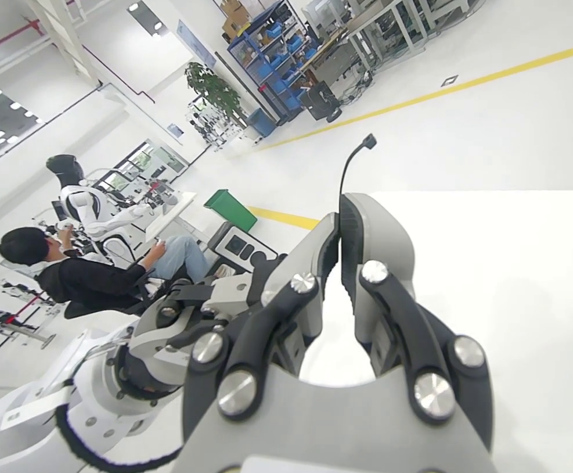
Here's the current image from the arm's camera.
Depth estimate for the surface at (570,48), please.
Relative to the camera, the surface at (570,48) sits at a depth of 1.13 m.

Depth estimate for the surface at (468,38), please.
Relative to the camera, the surface at (468,38) sits at a depth of 2.05 m.

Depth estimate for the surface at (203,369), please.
Relative to the camera, the surface at (203,369) sits at a depth of 0.08 m.

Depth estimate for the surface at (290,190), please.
Relative to the camera, the surface at (290,190) sits at a depth of 2.77 m.

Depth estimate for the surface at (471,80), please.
Relative to the camera, the surface at (471,80) sits at a depth of 1.65 m.

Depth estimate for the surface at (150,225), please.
Relative to the camera, the surface at (150,225) sits at a depth of 2.94 m.

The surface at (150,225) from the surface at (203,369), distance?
The straight-line distance between the surface at (150,225) and the surface at (203,369) is 3.15 m.

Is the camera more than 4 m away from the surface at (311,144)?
no

